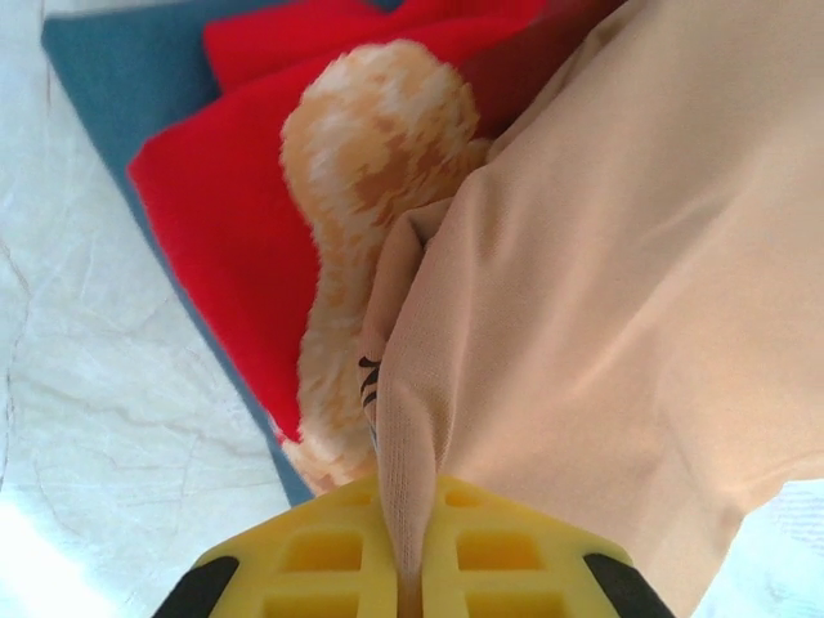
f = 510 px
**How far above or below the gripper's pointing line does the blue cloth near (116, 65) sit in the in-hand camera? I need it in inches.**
2.9 in up

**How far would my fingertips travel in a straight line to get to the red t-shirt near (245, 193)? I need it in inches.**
2.7 in

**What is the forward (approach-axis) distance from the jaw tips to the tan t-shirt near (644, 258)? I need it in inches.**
2.2 in

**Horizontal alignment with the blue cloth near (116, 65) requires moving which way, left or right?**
left

